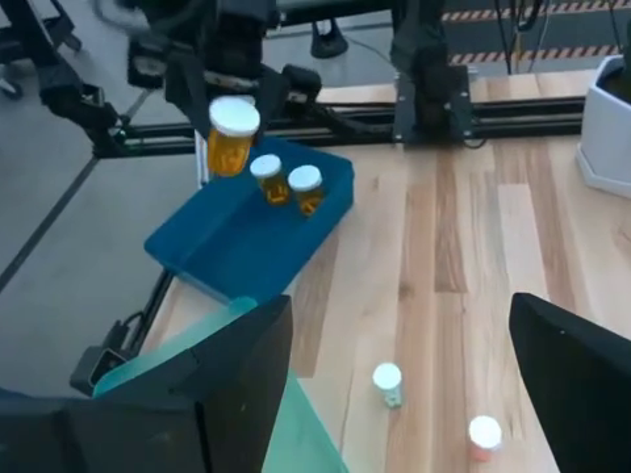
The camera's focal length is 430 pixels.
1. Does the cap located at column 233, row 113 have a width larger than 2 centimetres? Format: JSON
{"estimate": true}
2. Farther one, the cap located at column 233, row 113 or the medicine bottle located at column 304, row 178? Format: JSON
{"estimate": "medicine bottle"}
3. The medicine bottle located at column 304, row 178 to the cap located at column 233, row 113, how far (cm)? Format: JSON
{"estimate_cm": 21.0}
